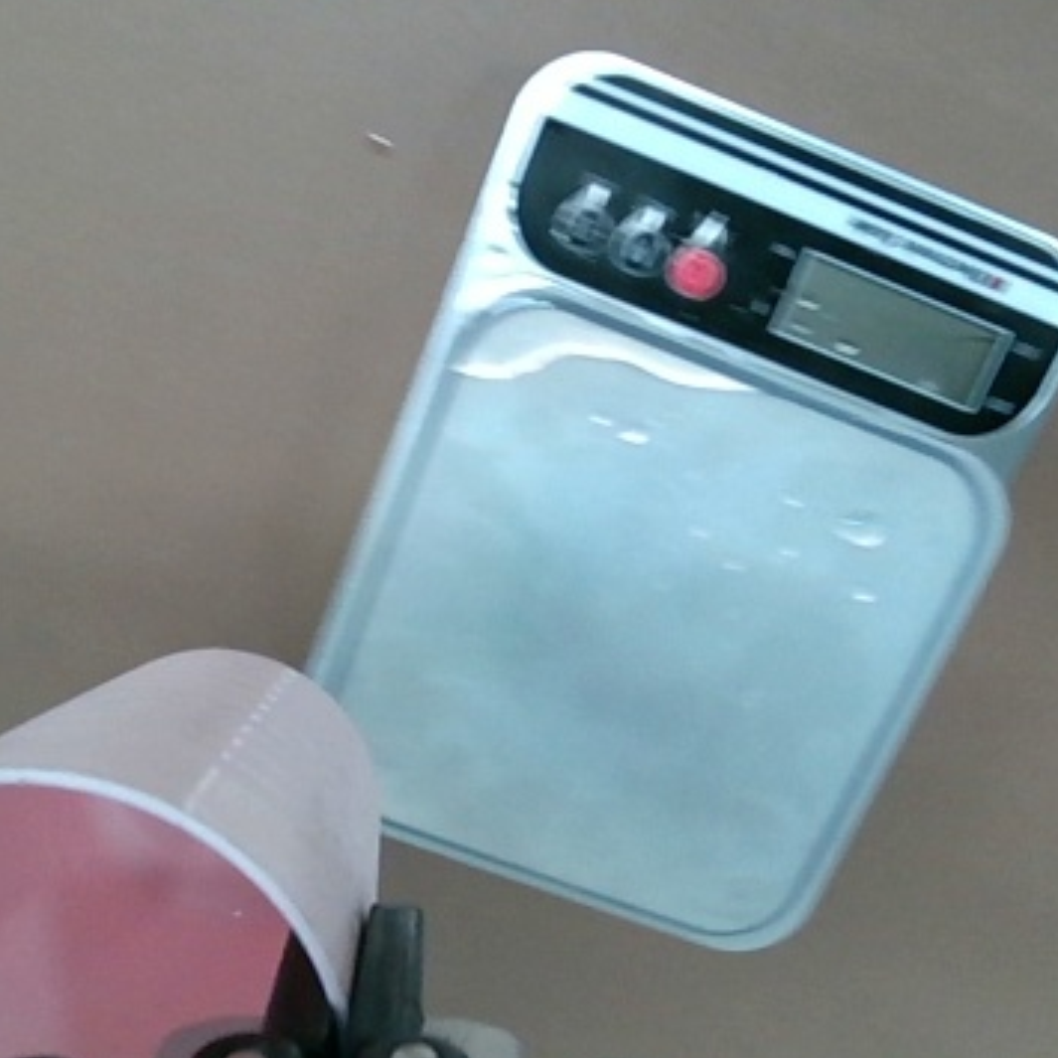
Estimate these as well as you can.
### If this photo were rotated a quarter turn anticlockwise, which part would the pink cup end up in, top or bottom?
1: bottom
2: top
1

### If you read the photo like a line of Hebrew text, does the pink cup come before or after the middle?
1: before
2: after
2

